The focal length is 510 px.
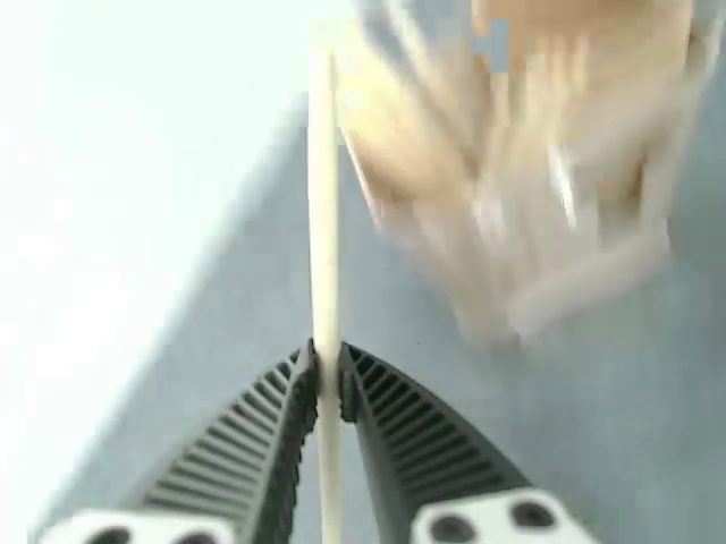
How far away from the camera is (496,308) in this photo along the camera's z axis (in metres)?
0.343

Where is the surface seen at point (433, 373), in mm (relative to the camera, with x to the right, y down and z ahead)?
(51, 70, 358)

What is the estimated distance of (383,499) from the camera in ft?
0.285

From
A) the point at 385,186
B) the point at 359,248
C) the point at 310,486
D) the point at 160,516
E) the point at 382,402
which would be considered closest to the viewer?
the point at 160,516

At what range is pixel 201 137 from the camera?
0.434 m

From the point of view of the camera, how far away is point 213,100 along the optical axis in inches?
16.91

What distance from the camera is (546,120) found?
7.62 inches

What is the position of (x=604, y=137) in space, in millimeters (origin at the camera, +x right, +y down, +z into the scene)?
(100, -56, 212)

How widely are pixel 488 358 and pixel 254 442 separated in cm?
27.7

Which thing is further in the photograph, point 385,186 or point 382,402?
point 385,186

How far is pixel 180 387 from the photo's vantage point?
0.447 m

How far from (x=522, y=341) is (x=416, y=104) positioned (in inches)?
7.24

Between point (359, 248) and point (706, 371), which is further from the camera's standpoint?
point (359, 248)

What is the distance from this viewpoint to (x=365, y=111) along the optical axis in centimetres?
22.6

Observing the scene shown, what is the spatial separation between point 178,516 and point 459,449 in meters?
0.047

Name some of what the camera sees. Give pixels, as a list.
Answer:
- single chopstick [326, 227]

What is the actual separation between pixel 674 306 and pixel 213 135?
1.215 ft

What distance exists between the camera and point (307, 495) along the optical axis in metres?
0.358
